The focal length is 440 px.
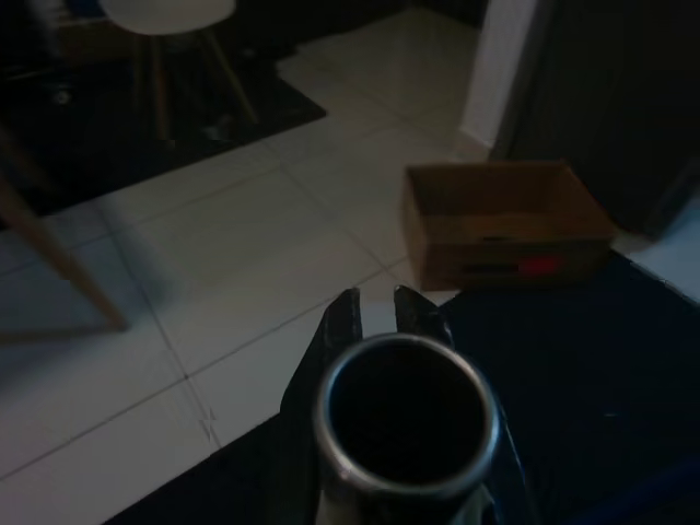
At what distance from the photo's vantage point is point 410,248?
3.918ft

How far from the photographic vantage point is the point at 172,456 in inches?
34.15

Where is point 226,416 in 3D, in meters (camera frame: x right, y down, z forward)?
(-0.256, 0.316, 0.924)

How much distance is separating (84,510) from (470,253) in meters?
0.920

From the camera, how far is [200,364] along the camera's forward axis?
39.36 inches

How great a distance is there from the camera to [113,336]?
1.035m

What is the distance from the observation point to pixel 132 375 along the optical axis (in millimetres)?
973

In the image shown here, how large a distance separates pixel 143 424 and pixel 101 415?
0.095 m

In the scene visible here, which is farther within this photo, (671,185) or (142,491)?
(671,185)

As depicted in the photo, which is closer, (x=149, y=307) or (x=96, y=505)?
(x=96, y=505)

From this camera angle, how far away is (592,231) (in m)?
1.079

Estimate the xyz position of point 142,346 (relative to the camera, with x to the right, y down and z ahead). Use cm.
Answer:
(-48.0, 18.7, 102.2)

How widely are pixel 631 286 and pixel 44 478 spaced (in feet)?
4.554

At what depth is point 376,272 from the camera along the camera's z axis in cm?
119.7

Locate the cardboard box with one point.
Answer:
(504, 222)

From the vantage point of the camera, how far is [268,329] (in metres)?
1.067

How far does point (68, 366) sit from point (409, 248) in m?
0.872
